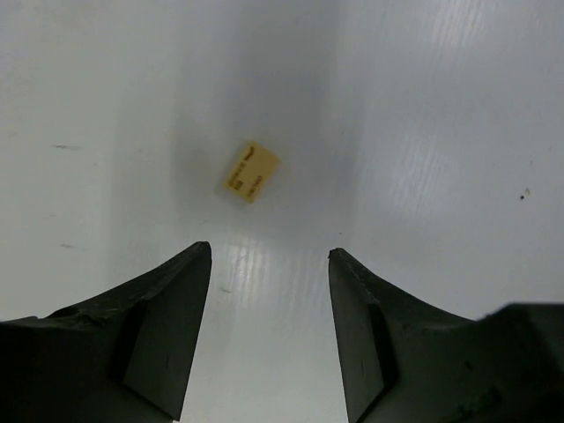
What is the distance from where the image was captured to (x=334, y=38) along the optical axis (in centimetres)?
20.2

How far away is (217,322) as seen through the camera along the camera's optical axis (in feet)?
0.796

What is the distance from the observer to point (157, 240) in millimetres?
227

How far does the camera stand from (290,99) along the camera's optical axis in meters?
0.210

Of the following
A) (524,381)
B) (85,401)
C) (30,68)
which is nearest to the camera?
(524,381)

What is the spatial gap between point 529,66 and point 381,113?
96mm

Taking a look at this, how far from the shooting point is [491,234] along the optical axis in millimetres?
237

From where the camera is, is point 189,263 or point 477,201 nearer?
point 189,263

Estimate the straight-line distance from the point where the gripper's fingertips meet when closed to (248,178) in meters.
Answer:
0.073

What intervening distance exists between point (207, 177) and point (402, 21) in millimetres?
149

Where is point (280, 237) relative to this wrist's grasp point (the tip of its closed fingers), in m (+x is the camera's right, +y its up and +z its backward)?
(0.005, 0.002, -0.081)

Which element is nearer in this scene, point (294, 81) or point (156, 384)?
point (156, 384)

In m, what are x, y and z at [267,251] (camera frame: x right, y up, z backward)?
(-0.010, -0.025, -0.232)

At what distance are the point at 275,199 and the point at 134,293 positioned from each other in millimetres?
142

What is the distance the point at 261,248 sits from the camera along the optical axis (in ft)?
0.759

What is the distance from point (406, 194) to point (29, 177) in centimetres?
24.0

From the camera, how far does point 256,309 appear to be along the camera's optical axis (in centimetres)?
24.2

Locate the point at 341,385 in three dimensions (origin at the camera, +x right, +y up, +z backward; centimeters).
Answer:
(4.5, -12.9, -26.0)

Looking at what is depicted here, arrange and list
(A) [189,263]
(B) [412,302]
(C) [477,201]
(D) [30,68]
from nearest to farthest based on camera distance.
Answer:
(B) [412,302], (A) [189,263], (D) [30,68], (C) [477,201]

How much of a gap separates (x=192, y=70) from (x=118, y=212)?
0.329 ft

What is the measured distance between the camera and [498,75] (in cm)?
21.2

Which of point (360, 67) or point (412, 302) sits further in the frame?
point (360, 67)

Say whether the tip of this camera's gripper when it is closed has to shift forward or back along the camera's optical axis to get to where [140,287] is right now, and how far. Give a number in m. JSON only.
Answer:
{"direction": "back", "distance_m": 0.055}

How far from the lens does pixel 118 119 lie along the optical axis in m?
0.208

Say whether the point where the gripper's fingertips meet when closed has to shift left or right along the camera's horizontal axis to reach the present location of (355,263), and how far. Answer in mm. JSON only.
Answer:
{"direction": "right", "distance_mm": 31}

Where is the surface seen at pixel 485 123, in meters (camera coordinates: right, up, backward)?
(0.129, 0.058, -0.219)
